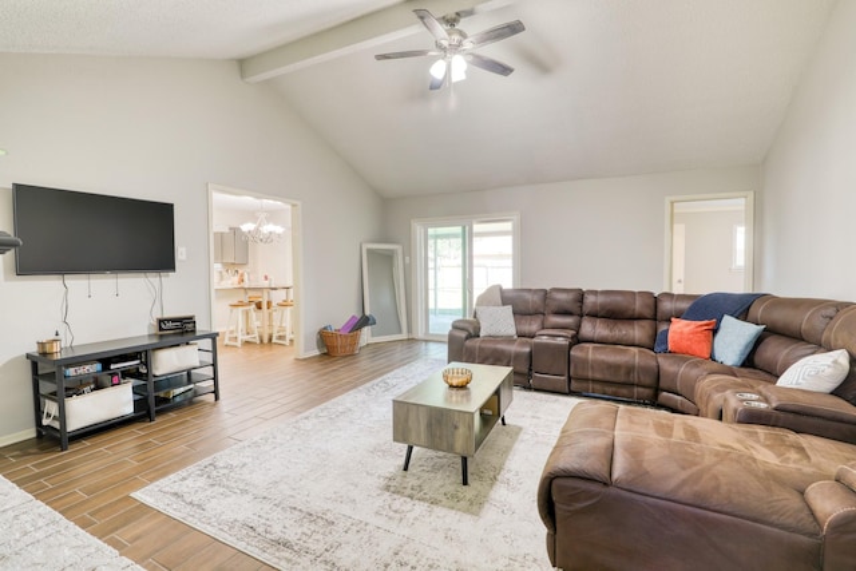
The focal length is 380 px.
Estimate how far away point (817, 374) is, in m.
1.97
